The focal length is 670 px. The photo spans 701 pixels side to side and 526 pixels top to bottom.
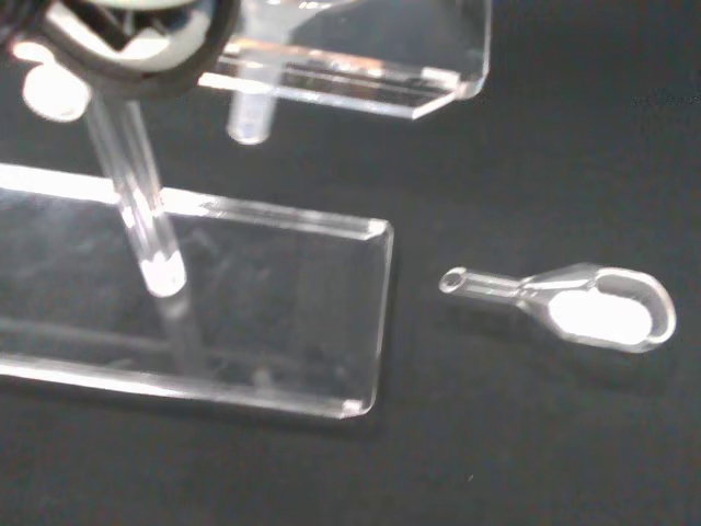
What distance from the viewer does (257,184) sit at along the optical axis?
34.0cm

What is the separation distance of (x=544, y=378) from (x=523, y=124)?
0.148 meters

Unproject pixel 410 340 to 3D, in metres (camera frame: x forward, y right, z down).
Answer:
(0.306, 0.026, 0.035)

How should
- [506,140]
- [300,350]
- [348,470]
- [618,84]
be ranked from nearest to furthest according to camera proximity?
[348,470] < [300,350] < [506,140] < [618,84]

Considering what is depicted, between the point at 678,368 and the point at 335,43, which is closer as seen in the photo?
the point at 335,43

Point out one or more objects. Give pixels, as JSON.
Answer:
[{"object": "little glass scoop", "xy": [592, 308]}]

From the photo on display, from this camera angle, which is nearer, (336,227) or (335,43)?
(335,43)

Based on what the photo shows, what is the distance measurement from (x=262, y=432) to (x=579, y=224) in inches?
7.52

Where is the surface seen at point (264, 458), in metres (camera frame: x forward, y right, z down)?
(0.275, -0.036, 0.080)

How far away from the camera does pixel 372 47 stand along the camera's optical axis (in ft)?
0.451

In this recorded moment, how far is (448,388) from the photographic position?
297 mm

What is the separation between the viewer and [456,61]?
13.6 cm

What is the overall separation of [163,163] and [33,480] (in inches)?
6.25

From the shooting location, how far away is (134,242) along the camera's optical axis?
0.875 feet

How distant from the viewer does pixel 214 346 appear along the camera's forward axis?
0.295 m

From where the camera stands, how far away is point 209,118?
35.7 centimetres

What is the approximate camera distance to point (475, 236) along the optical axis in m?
0.337

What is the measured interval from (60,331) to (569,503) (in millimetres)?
226
